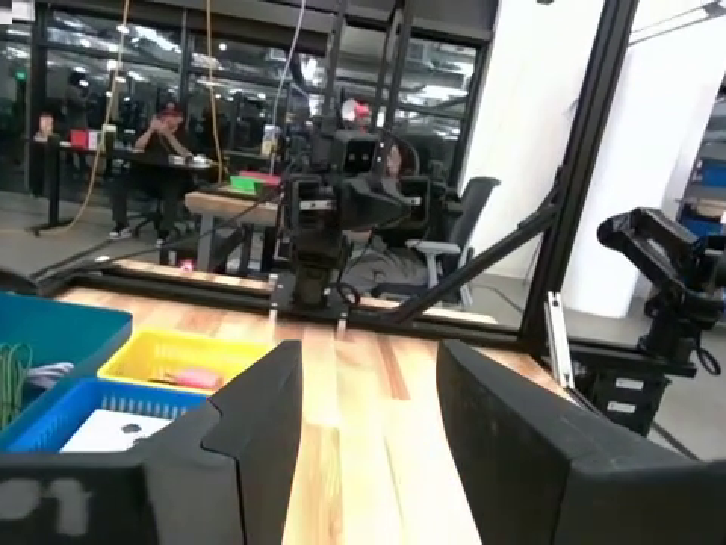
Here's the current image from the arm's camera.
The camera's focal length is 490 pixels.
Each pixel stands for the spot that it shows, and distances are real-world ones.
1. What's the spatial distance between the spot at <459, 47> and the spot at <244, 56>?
around 1.89 m
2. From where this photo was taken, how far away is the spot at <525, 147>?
around 4.30 m
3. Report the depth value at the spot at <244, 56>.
around 4.22 m
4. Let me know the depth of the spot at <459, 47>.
around 4.38 m
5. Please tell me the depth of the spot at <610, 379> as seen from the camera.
around 0.84 m
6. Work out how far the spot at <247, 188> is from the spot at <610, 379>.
around 1.93 m
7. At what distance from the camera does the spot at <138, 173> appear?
around 4.14 m
